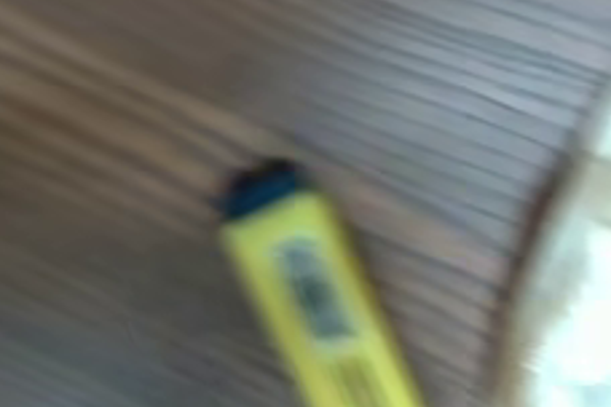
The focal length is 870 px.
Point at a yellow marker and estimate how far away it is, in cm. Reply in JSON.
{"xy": [285, 236], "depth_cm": 20.7}
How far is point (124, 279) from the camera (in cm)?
22.5
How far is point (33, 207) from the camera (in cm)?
22.1
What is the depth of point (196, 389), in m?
0.23
